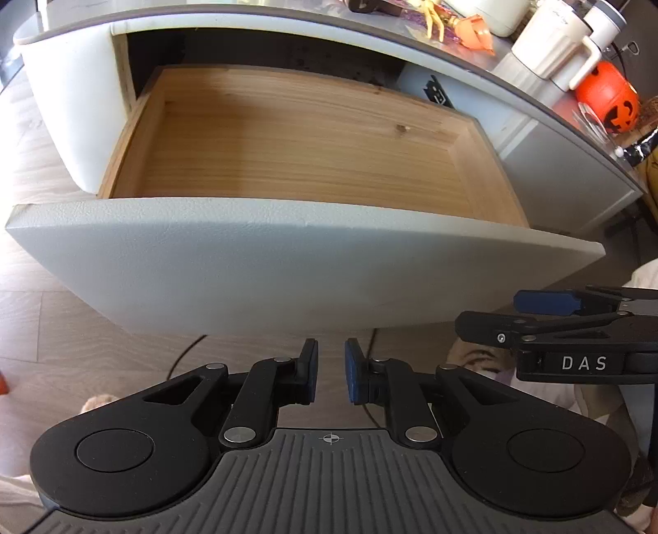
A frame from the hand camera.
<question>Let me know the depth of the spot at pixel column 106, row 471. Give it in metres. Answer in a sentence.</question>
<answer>Relative to the camera, the spot at pixel column 106, row 471 sits at a depth of 0.040 metres.</answer>
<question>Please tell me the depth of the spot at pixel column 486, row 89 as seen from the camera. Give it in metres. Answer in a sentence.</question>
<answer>The estimated depth of the spot at pixel column 486, row 89 from the camera is 0.234 metres.</answer>
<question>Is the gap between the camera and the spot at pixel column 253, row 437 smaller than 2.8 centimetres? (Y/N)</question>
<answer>N</answer>
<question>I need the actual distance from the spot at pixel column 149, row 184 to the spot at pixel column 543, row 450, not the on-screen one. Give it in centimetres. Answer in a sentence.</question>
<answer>The distance from the spot at pixel column 149, row 184 to the spot at pixel column 543, row 450 is 31.9 centimetres.</answer>
